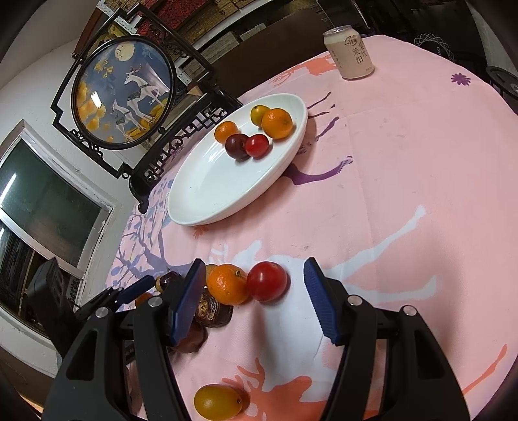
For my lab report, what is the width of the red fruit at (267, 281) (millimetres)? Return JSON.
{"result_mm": 32}
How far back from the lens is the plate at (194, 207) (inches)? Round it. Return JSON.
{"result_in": 12}
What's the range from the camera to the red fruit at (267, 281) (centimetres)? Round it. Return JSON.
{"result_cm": 14}
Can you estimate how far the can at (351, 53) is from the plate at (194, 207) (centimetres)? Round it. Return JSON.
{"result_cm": 35}
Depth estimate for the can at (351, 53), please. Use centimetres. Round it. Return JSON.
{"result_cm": 21}
